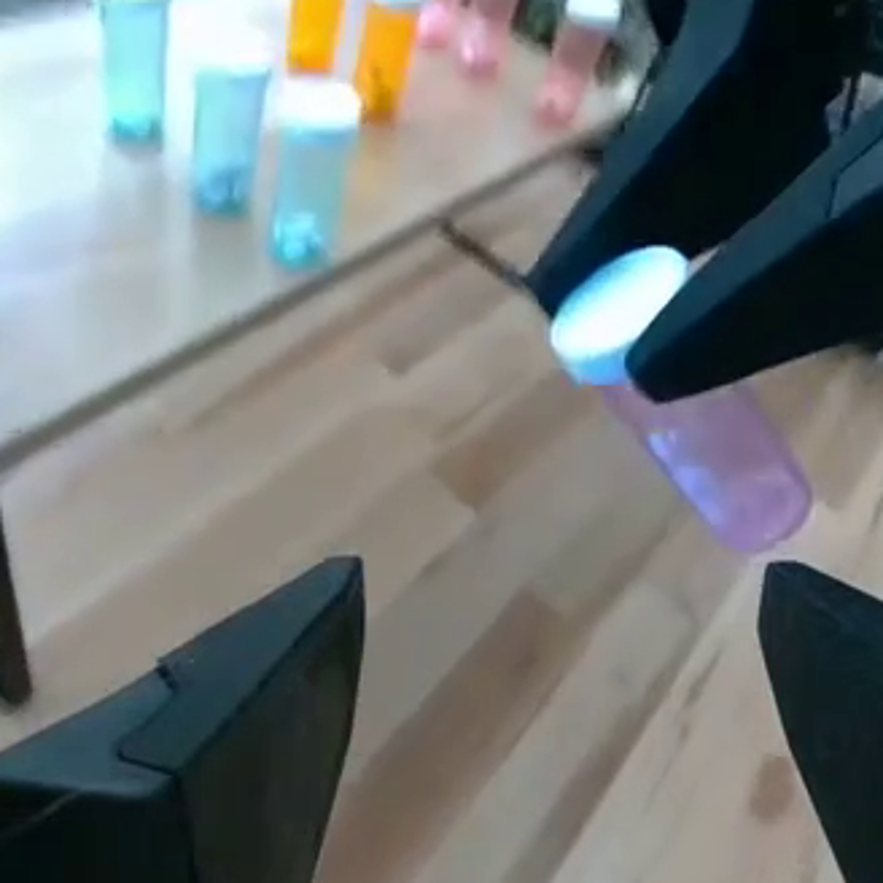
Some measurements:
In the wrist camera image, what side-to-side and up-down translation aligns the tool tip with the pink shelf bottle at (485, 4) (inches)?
0.8 inches to the left / 4.7 inches up
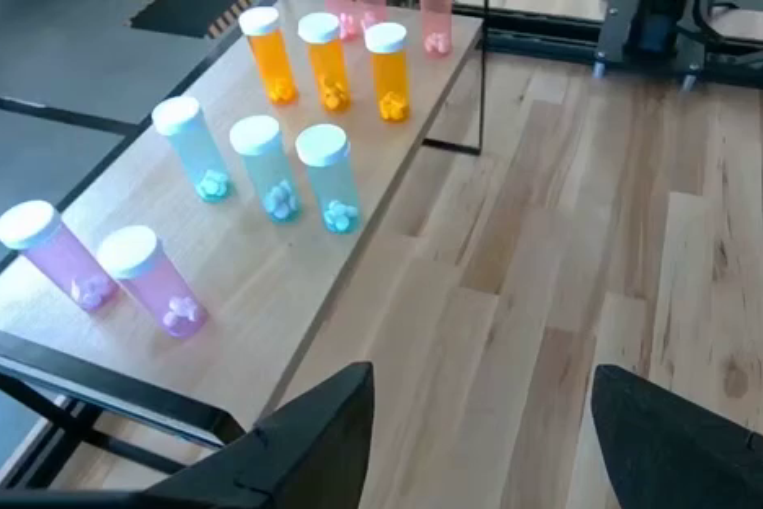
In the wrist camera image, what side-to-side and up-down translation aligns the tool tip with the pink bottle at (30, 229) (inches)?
8.2 inches to the left / 0.1 inches up
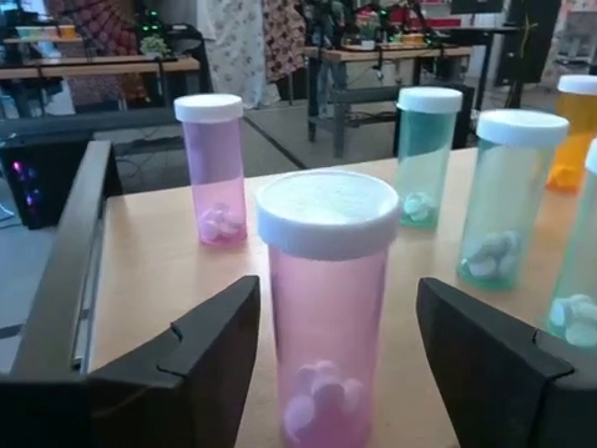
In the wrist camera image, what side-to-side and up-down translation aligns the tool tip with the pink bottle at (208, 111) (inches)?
1.9 inches to the left / 1.7 inches up
